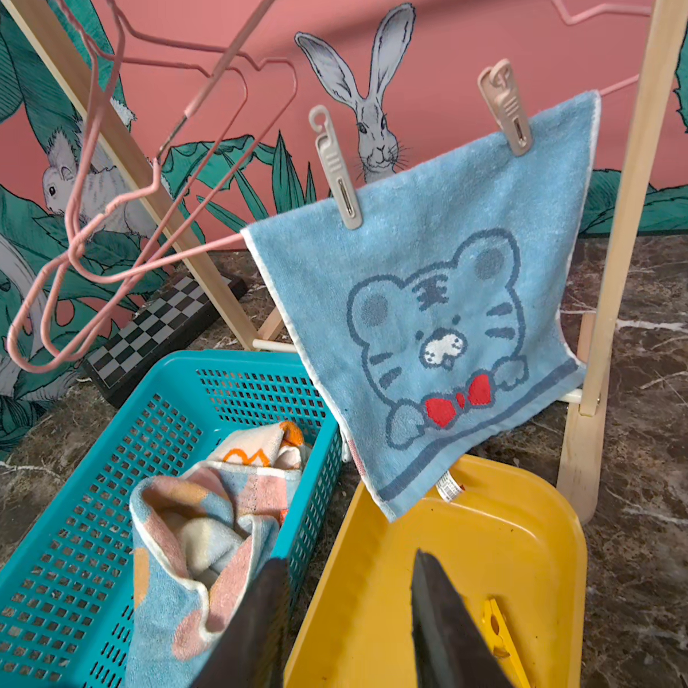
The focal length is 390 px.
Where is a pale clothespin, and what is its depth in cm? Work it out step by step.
Pixel: (496, 79)
Edges: (492, 67), (519, 155)
Size in the image = √((519 - 492)² + (155 - 67)²) = 92 px
True size ≈ 5.6 cm
Distance from the camera = focal length · true size / size in the image = 390 · 5.6 / 92 = 23.7 cm
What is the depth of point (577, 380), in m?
0.348
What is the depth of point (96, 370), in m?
0.632
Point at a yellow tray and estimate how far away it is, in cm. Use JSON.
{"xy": [507, 543], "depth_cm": 30.8}
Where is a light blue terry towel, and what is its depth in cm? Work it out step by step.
Pixel: (419, 302)
Edges: (420, 164), (538, 412)
Size in the image = √((538 - 420)² + (412 - 164)²) = 275 px
True size ≈ 22.0 cm
Distance from the camera = focal length · true size / size in the image = 390 · 22.0 / 275 = 31.2 cm
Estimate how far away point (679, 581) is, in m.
0.263
